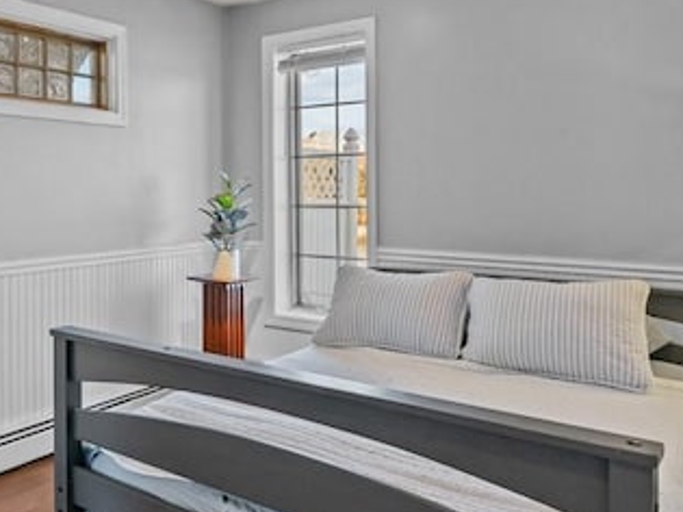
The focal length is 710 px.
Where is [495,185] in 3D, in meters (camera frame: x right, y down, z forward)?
(0.72, -0.35, 3.63)

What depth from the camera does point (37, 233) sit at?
315cm

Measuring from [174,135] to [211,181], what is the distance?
1.36ft

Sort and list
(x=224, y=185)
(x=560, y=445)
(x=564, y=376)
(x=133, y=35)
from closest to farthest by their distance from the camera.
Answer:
(x=560, y=445), (x=564, y=376), (x=133, y=35), (x=224, y=185)

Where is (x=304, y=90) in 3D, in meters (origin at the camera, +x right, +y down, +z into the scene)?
(-0.23, -1.00, 4.27)

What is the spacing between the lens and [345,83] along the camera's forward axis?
4.14 meters

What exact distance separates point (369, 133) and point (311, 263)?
906 millimetres

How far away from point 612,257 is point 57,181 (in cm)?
255

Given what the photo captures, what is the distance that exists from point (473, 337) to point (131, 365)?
153 cm

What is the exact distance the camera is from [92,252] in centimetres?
344

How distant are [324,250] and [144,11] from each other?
1722mm

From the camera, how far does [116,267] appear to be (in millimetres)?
3579

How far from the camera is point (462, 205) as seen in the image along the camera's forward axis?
3713 mm

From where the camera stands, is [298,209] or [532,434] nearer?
[532,434]

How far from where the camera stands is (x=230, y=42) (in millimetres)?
4320

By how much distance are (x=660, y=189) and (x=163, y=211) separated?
2399mm

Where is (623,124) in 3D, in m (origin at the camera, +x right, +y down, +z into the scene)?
(1.19, -0.58, 3.33)

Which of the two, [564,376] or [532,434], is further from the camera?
[564,376]

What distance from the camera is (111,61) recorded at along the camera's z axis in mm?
3522

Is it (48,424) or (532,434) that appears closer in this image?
(532,434)

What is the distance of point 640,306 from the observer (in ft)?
9.34

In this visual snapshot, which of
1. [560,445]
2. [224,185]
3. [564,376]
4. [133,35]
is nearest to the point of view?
[560,445]

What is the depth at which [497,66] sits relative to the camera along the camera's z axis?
3.58 meters
